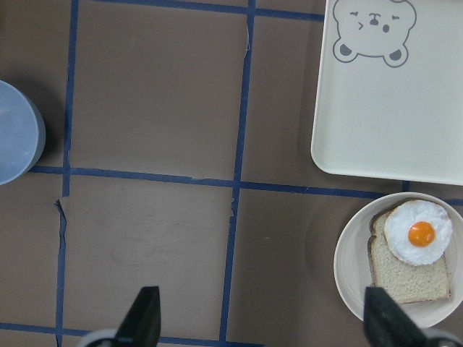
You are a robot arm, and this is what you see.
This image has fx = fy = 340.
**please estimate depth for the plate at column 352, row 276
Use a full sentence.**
The range from the camera to the plate at column 352, row 276 is 48.2 centimetres.

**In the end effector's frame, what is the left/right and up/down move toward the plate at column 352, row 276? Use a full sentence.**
The in-plane displacement from the gripper axis to the plate at column 352, row 276 amounts to 15.6 centimetres right and 12.5 centimetres down.

